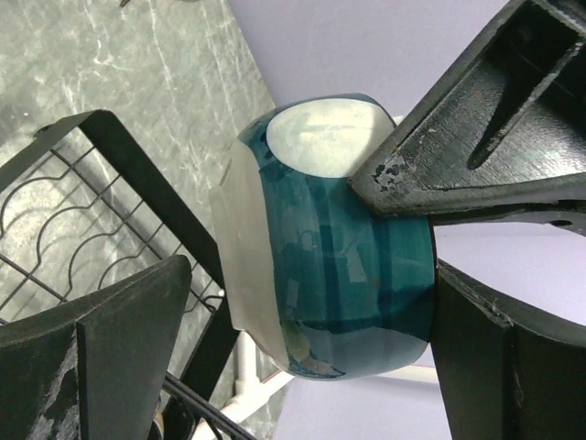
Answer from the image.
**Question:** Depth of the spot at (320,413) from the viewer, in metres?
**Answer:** ~0.679 m

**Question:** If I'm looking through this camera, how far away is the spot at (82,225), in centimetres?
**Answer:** ~39.2 cm

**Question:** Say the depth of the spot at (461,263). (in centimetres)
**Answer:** ~78.3 cm

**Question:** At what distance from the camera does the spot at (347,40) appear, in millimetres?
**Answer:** ~593 mm

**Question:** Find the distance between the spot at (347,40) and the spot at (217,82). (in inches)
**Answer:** ~8.1 in

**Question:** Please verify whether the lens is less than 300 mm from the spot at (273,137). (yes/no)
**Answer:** Yes

